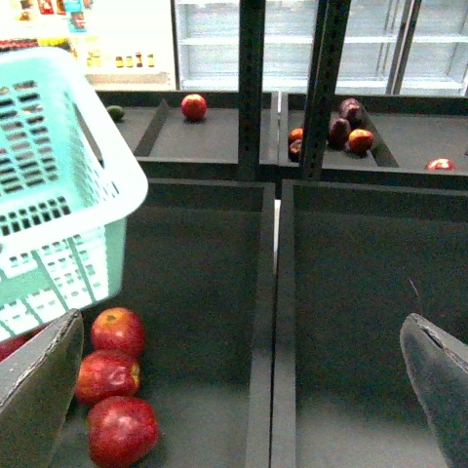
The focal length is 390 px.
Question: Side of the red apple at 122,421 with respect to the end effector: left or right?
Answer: left

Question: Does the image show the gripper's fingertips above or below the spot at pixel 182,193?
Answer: Below

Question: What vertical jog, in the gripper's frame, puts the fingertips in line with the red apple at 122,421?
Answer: Down by 336 millimetres

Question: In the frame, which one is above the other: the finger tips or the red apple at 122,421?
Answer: The finger tips

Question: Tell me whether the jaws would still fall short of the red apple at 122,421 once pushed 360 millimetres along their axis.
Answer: No

